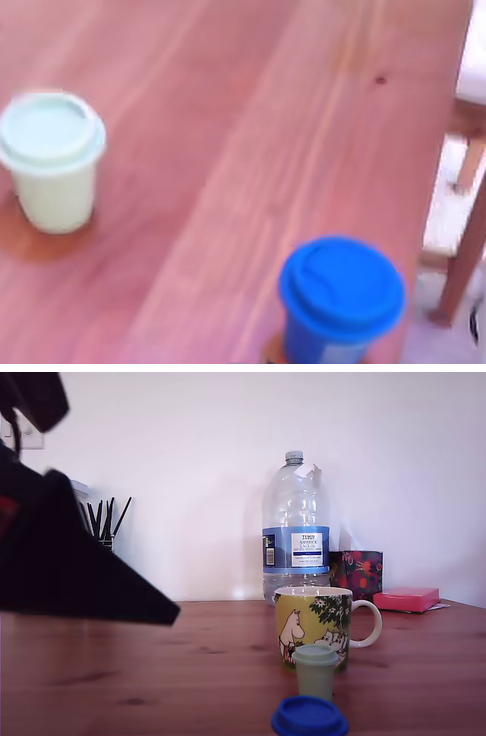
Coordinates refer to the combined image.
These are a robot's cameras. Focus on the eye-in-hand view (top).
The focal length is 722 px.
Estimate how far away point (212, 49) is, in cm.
34.3
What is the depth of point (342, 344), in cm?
20.1
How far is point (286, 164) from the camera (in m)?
0.296
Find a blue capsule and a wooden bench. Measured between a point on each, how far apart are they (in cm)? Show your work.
Blue capsule: pixel (339, 305), depth ≈ 20.2 cm
Wooden bench: pixel (184, 45), depth ≈ 34.3 cm
Offset in the image plane ≈ 11.9 cm
Depth offset = 34.3 - 20.2 = 14.1 cm
Distance = sqrt(offset in the image plane^2 + depth offset^2) = sqrt(11.9^2 + 14.1^2) = 18.5 cm
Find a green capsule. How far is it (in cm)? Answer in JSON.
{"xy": [50, 156], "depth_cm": 23.0}
